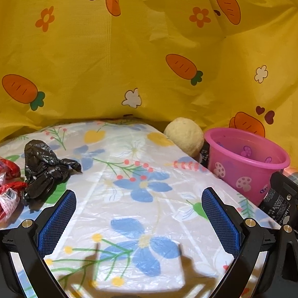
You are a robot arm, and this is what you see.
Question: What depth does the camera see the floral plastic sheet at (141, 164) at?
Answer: Approximately 33.5 cm.

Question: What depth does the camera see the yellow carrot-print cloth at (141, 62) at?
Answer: Approximately 42.4 cm.

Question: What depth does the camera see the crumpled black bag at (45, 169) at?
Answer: Approximately 23.6 cm.

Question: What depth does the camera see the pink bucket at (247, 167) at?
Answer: Approximately 25.7 cm.

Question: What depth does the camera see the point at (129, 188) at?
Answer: Approximately 27.4 cm.

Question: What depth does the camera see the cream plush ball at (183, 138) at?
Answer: Approximately 48.2 cm.

